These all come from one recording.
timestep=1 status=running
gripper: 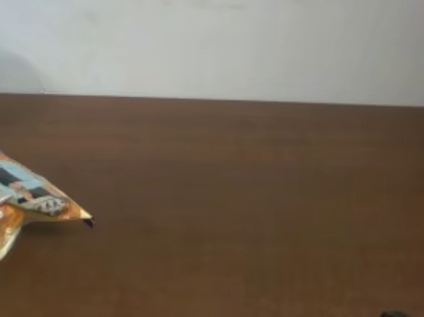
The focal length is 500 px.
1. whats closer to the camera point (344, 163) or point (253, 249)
point (253, 249)
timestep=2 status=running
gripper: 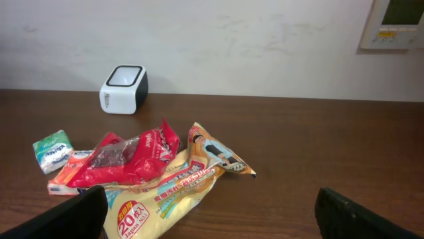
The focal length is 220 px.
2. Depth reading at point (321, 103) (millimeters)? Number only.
579
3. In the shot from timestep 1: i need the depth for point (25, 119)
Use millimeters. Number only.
543
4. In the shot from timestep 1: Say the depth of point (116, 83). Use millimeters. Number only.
606
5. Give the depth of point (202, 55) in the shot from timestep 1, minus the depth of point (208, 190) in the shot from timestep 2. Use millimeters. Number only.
325
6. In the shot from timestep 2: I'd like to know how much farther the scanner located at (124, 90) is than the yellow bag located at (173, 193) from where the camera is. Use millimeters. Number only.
245
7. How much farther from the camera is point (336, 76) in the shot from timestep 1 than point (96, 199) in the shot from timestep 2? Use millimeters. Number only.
538
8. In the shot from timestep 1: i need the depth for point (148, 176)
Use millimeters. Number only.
463
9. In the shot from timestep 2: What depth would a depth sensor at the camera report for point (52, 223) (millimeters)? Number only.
64
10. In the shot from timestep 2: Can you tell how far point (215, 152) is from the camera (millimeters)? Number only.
286
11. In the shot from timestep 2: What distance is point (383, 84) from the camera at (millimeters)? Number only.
571
